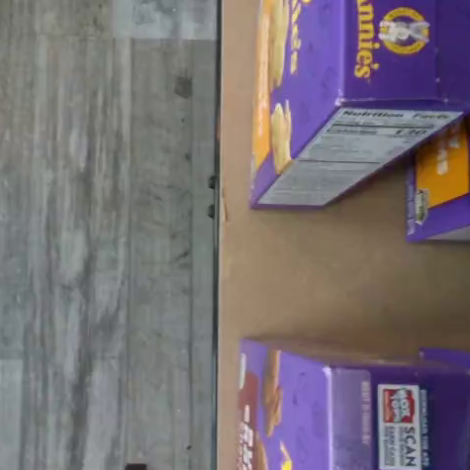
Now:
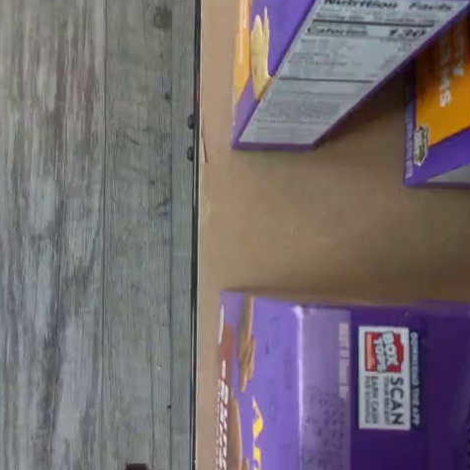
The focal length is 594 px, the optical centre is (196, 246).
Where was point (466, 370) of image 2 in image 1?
[467, 420]
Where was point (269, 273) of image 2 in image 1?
[285, 322]
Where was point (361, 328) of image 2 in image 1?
[380, 385]
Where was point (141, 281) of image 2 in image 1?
[163, 328]
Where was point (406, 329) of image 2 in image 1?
[416, 387]
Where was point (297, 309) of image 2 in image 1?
[326, 369]
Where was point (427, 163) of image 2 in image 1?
[427, 223]
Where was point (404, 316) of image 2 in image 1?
[414, 375]
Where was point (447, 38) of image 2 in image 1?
hidden
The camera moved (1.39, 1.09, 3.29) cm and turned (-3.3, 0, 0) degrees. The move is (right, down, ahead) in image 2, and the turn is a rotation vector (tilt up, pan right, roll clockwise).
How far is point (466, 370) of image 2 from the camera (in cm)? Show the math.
Match in image 1: (467, 420)
Lens distortion: small
Without the rotation = (467, 420) rotated by (3.3, 0, 0) degrees = (463, 383)
Parallax in y = 383 - 370 = 13 px
Pixels from centre = 383 - 246 = 137 px
Depth = (focal length × move down - pixels from centre × move ahead) / parallax = (594 × 1.09 - 137 × 3.29) / 13 = (647.46 - 450.73) / 13 = 196.73 / 13 = 15.1 cm
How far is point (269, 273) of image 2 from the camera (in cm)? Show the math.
Match in image 1: (285, 322)
Lens distortion: small
Without the rotation = (285, 322) rotated by (3.3, 0, 0) degrees = (284, 287)
Parallax in x = 284 - 269 = 15 px
Pixels from centre = 284 - 196 = 88 px
Depth = (focal length × move right - pixels from centre × move ahead) / parallax = (594 × 1.39 - 88 × 3.29) / 15 = (825.66 - 289.52) / 15 = 536.14 / 15 = 35.7 cm
